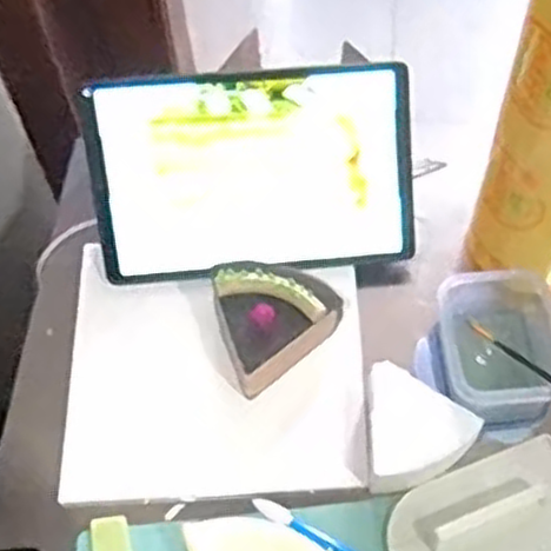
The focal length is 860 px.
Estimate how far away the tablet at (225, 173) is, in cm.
65.6
